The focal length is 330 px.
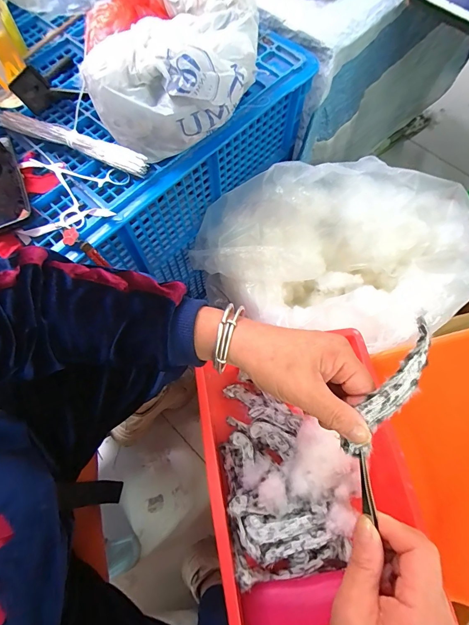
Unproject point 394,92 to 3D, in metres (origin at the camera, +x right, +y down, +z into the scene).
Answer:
(0.392, -0.543, 0.816)

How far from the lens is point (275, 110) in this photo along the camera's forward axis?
0.538 meters

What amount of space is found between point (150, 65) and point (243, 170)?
0.235 m

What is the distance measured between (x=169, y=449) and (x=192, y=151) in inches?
26.14

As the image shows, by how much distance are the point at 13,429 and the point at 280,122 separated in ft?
1.976

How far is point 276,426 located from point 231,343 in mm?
271

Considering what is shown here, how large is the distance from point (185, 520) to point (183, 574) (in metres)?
0.102

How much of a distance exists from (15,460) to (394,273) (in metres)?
0.645

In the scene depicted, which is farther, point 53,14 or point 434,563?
point 53,14

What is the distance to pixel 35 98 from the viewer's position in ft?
1.616

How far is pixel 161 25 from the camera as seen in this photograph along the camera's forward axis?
0.394 m

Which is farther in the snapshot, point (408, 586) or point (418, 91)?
point (418, 91)

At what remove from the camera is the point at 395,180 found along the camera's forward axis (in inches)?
21.28

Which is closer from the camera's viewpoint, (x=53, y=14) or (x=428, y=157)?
(x=53, y=14)

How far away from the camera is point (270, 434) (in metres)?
0.483

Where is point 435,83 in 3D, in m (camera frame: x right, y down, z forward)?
(0.592, -0.678, 0.983)

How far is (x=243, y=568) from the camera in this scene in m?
0.400

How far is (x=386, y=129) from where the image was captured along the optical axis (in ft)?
3.248

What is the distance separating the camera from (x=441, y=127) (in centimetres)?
115.3

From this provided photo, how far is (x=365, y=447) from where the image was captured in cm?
25.9

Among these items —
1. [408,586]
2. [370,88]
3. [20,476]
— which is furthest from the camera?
[370,88]

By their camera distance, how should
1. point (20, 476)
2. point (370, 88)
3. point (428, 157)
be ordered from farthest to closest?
point (428, 157) → point (370, 88) → point (20, 476)

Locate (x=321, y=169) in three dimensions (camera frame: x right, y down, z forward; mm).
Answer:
(133, -220, 505)
